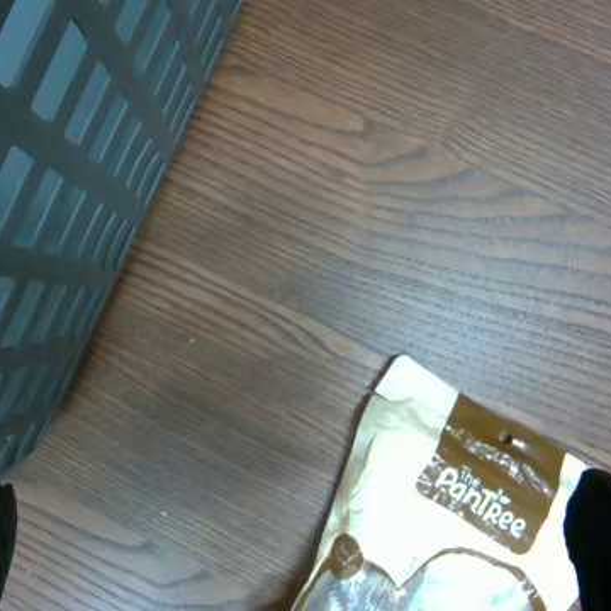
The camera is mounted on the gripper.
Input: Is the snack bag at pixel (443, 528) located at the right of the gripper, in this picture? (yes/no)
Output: yes
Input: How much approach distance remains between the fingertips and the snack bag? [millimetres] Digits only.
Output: 147
